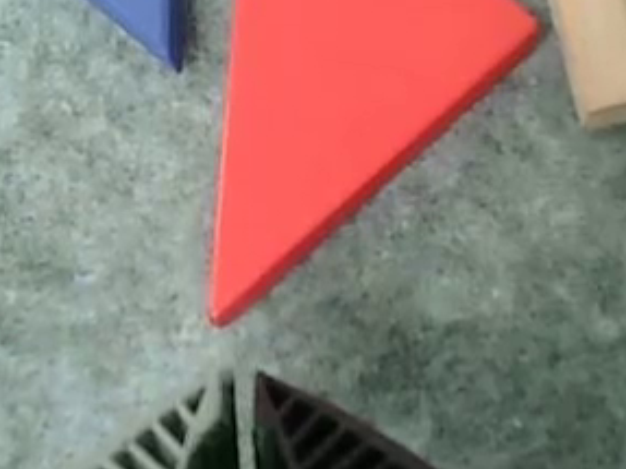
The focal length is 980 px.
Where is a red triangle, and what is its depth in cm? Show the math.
Location: (371, 33)
Edge pixels: (232, 51), (502, 74)
Apparent size = sqrt((502 - 232)^2 + (74 - 51)^2) = 271 px
True size: about 4.3 cm
Distance from the camera = focal length * true size / apparent size = 980 * 4.3 / 271 = 15.5 cm
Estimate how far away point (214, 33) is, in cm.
16.9
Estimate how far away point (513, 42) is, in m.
0.151
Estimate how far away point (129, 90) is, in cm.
17.0
